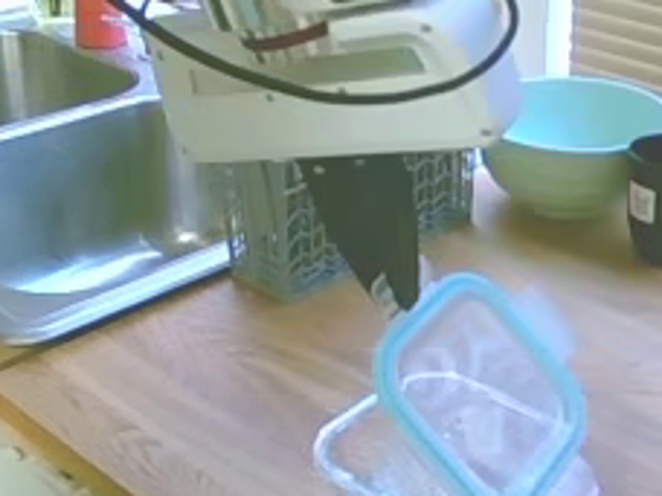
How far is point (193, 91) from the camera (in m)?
0.592
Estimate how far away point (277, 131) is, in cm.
58.1
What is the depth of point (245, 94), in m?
0.577
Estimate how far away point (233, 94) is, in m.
0.580
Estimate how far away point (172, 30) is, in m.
0.575
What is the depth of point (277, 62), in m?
0.558
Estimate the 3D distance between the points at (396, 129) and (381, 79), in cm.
2.6
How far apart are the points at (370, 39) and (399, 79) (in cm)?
2.3
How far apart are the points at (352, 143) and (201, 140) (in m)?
0.097
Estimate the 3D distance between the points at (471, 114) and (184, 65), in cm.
16.5
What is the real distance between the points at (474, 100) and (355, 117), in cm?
7.0
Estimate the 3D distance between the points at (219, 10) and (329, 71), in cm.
5.9
